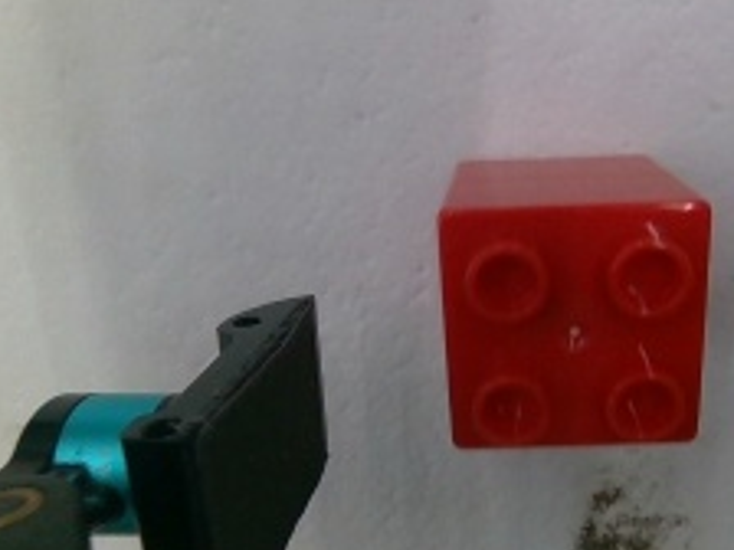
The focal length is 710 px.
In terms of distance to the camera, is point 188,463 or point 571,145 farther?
point 571,145

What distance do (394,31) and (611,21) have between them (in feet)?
0.111

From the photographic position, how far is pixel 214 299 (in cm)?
13.2

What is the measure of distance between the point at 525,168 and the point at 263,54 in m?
0.046

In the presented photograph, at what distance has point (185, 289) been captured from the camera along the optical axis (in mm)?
132

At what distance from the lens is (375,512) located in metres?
0.138

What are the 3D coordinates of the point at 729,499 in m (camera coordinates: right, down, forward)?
(0.069, 0.043, 0.125)

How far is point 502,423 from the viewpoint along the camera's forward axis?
82mm

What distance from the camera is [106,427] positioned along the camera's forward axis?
82mm

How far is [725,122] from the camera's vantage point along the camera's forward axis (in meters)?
0.108

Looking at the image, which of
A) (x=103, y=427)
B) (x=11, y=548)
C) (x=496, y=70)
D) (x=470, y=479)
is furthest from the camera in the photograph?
(x=470, y=479)

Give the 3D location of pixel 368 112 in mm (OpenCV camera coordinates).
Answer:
(1, -26, 118)

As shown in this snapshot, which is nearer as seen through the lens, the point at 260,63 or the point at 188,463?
the point at 188,463

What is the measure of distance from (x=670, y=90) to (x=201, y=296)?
0.087 metres

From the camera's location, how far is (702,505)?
12.6cm

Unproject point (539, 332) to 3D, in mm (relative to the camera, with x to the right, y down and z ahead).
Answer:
(20, 6, 79)

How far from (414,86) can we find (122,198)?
2.09 inches

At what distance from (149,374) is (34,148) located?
4.3 cm

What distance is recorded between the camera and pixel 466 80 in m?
0.114

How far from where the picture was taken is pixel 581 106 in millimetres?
111

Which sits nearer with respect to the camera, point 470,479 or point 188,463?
point 188,463

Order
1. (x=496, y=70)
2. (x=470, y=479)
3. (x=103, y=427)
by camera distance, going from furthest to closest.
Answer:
(x=470, y=479), (x=496, y=70), (x=103, y=427)
